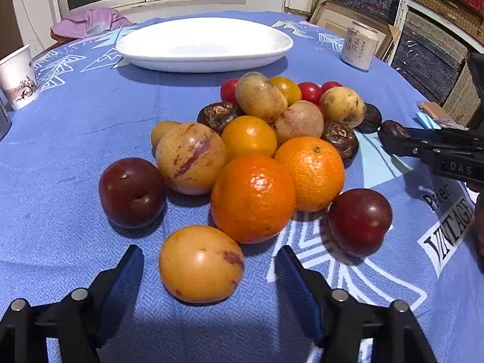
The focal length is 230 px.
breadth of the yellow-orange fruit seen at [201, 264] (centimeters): 4
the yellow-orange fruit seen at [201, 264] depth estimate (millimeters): 93
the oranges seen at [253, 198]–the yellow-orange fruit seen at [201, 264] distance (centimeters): 4
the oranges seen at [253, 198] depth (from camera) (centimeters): 10
